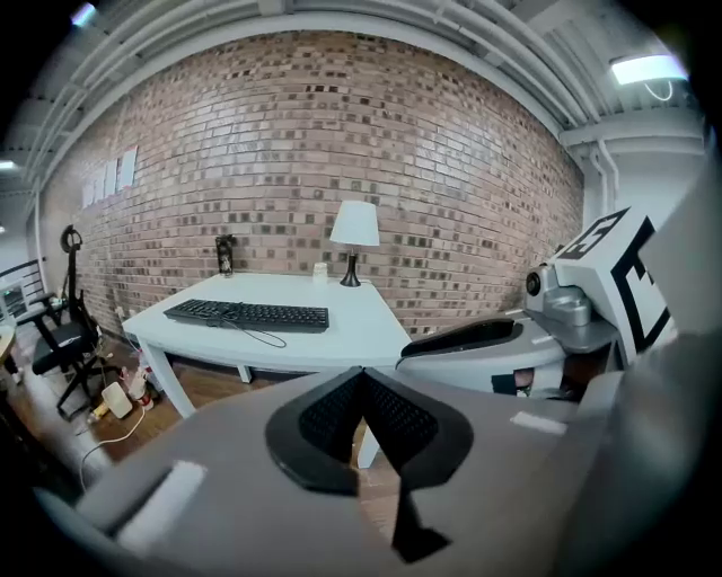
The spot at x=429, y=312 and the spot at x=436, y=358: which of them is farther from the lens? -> spot at x=429, y=312
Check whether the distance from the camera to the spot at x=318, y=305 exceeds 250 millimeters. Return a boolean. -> True
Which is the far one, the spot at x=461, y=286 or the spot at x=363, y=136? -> spot at x=461, y=286
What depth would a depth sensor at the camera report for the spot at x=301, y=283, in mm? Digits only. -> 736
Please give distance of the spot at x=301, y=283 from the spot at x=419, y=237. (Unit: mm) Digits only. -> 650
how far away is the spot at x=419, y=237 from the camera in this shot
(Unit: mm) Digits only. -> 880
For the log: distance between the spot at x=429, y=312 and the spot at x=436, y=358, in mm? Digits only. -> 1026
